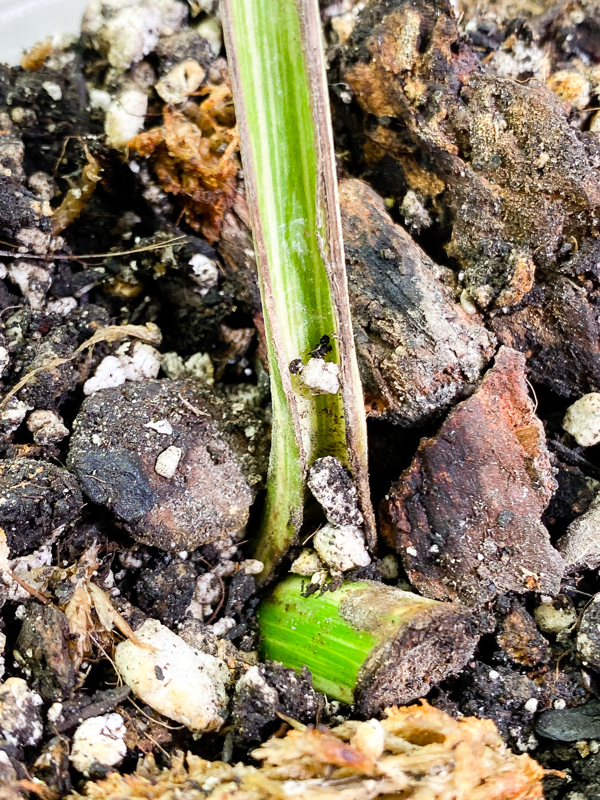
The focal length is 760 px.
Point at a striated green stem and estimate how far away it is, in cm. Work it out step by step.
Location: (367, 640)
Edge pixels: (260, 627), (473, 651)
Apparent span = √((473 - 260)² + (651 - 627)²) = 214 px
True span ≈ 2.4 cm
Distance from the camera = focal length · true span / apparent span = 760 · 2.4 / 214 = 8.5 cm
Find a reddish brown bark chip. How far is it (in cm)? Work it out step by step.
Location: (479, 498)
Edge pixels: (459, 599), (507, 347)
Apparent span = √((507 - 459)² + (599 - 347)²) = 257 px
True span ≈ 3.1 cm
Distance from the camera = focal length · true span / apparent span = 760 · 3.1 / 257 = 9.2 cm
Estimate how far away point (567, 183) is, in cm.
9.6
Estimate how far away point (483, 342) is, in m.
0.097
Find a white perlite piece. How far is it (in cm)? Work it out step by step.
Location: (175, 677)
Edge pixels: (127, 640), (223, 720)
Apparent span = √((223 - 127)² + (720 - 640)²) = 125 px
True span ≈ 1.4 cm
Distance from the camera = focal length · true span / apparent span = 760 · 1.4 / 125 = 8.5 cm
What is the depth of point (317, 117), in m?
0.075
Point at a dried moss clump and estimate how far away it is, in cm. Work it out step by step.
Location: (196, 157)
Edge pixels: (201, 89), (210, 242)
Apparent span = √((210 - 201)² + (242 - 89)²) = 153 px
True span ≈ 2.0 cm
Distance from the camera = focal length · true span / apparent span = 760 · 2.0 / 153 = 9.9 cm
